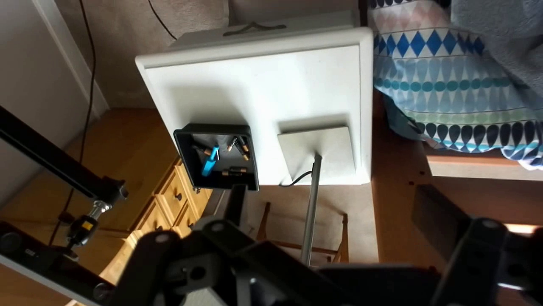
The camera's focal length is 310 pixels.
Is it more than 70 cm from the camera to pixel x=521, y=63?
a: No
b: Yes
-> a: No
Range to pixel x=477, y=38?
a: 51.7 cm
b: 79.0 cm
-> a: 51.7 cm
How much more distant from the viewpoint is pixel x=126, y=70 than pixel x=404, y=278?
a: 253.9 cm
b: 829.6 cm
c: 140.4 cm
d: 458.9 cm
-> c: 140.4 cm
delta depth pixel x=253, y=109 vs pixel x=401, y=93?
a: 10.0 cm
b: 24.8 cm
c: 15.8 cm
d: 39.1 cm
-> a: 10.0 cm
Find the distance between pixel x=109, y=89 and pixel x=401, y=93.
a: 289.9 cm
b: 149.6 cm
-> b: 149.6 cm
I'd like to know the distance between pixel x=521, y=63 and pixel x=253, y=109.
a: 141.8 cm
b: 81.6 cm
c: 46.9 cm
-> c: 46.9 cm
